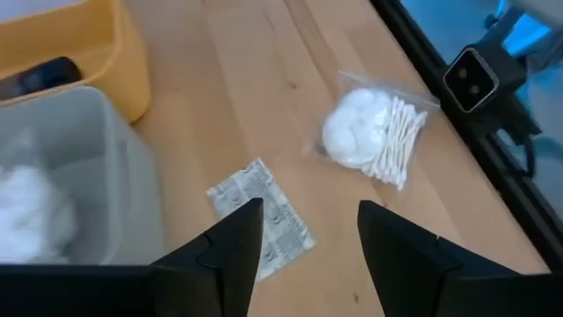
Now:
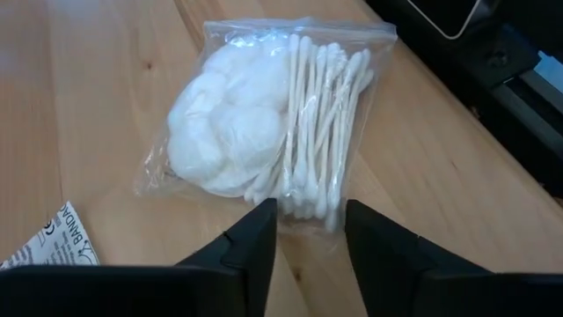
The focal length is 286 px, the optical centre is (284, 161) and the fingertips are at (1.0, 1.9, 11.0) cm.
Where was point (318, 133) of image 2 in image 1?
[399, 146]
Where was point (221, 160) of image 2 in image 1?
[354, 150]
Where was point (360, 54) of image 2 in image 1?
[423, 113]
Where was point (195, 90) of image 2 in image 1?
[343, 113]
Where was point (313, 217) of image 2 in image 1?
[392, 182]
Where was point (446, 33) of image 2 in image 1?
[464, 108]
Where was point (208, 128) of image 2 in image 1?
[350, 133]
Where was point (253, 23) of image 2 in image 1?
[365, 78]
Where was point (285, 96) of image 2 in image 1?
[387, 126]
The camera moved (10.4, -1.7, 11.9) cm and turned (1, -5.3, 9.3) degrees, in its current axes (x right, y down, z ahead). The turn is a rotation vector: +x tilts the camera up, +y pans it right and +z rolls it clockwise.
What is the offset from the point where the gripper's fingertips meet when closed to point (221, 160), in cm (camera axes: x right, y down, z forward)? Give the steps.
In image 1: (354, 150)
Lens distortion: small
Corrected for the turn = (354, 150) rotated by (-1, 5.3, -9.3) degrees = (380, 141)
Parallax in x = 380 − 221 = 159 px
Pixels from centre = 380 − 284 = 96 px
Depth = (focal length × move right − pixels from centre × move ahead) / parallax = (286 × 10.4 − 96 × 11.9) / 159 = (2974.4 − 1142.4) / 159 = 1832 / 159 = 11.5 cm
Right of the camera = (x − centre x) × depth / focal length = (221 − 284) × 11.5 / 286 = -2.5 cm
Down from the camera = (y − centre y) × depth / focal length = (160 − 161) × 11.5 / 286 = 0.0 cm
Offset = (right, down, depth) − fingertips = (-2.5, 0.0, 11.5) − (1.0, 1.9, 11.0) = (-3.5, -1.9, 0.5) cm
Between the fingers? maybe
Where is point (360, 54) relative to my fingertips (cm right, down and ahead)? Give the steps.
In image 1: (423, 113)
Lens distortion: small
Corrected for the turn = (423, 113) rotated by (-1, 5.3, -9.3) degrees = (447, 91)
Parallax in x = 447 − 360 = 87 px
Pixels from centre = 447 − 284 = 163 px
Depth = (focal length × move right − pixels from centre × move ahead) / parallax = (286 × 10.4 − 163 × 11.9) / 87 = (2974.4 − 1939.7) / 87 = 1034.7 / 87 = 11.9 cm
Right of the camera = (x − centre x) × depth / focal length = (360 − 284) × 11.9 / 286 = 3.2 cm
Down from the camera = (y − centre y) × depth / focal length = (54 − 161) × 11.9 / 286 = -4.5 cm
Offset = (right, down, depth) − fingertips = (3.2, -4.5, 11.9) − (1.0, 1.9, 11.0) = (2.2, -6.4, 0.9) cm
Between the fingers? no
